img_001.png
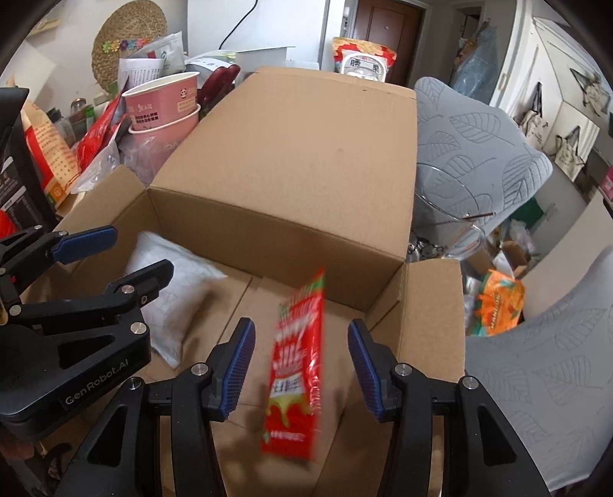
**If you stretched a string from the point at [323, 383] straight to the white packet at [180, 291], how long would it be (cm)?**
13.9 cm

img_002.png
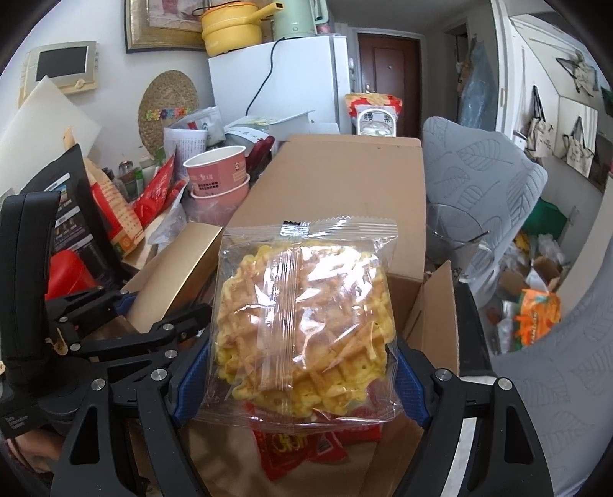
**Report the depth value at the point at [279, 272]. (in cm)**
10.4 cm

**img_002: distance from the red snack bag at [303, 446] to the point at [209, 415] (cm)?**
10.6 cm

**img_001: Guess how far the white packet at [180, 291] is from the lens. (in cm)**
17.5 cm

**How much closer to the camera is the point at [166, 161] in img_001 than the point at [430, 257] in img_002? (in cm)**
4.5 cm

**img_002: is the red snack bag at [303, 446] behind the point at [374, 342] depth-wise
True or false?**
true

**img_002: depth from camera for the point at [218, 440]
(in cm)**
16.9 cm

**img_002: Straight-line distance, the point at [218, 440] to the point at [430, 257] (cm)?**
29.2 cm

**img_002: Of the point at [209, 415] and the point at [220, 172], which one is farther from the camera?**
the point at [220, 172]

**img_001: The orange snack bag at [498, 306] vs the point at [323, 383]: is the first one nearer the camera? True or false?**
false

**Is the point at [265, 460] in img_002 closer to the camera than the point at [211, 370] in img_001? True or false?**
false

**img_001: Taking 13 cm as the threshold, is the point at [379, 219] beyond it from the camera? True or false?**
true

